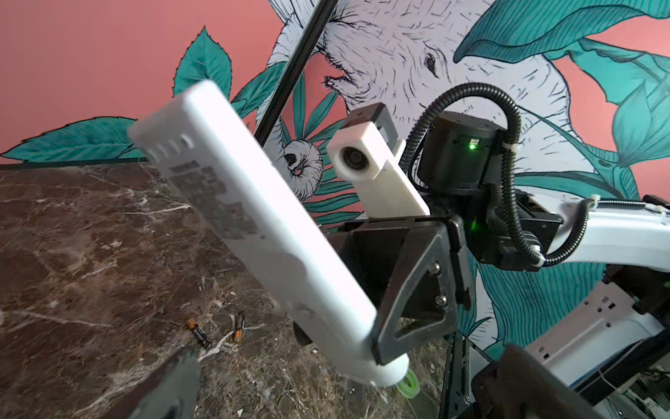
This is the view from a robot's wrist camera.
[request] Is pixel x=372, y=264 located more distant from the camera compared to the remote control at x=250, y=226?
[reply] Yes
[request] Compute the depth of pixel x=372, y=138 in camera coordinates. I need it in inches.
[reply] It's 7.6 in away.
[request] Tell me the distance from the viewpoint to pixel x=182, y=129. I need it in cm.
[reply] 10.2 cm.
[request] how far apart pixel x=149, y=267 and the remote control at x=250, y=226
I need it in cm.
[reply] About 41.2 cm.
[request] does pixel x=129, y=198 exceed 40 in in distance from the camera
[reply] No
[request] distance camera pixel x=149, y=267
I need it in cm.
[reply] Pixel x=149, y=267 sits about 45.7 cm away.
